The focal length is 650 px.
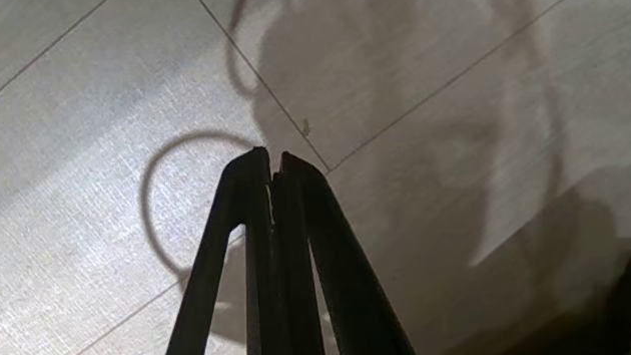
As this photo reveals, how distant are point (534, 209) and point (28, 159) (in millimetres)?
384

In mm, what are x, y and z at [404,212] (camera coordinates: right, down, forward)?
(65, 26, 512)

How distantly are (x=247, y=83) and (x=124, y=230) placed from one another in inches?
5.71

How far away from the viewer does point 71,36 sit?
0.447 m

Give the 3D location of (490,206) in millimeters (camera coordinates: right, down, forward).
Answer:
(130, 22, 520)

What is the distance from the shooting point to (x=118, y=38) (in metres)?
0.452

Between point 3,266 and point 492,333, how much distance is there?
1.289 ft

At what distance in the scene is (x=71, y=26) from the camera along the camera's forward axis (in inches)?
17.53

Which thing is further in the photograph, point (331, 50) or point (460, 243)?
point (460, 243)

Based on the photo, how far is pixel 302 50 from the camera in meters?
0.473

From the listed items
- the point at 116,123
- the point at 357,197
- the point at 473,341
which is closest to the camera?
the point at 116,123

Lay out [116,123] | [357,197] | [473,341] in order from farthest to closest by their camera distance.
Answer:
[473,341] > [357,197] > [116,123]

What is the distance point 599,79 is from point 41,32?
0.401m

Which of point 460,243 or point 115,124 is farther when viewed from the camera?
point 460,243

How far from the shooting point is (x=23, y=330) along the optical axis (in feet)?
1.617

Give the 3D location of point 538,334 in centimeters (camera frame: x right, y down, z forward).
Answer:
(17.6, 12.6, 55.2)

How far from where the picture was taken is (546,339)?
55.5 cm

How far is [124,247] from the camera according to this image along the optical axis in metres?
0.488

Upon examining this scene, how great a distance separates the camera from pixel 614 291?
55.1 centimetres

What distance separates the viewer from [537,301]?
545 millimetres

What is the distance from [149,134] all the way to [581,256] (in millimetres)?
346

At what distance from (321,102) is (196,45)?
9.9 cm

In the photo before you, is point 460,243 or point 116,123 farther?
point 460,243
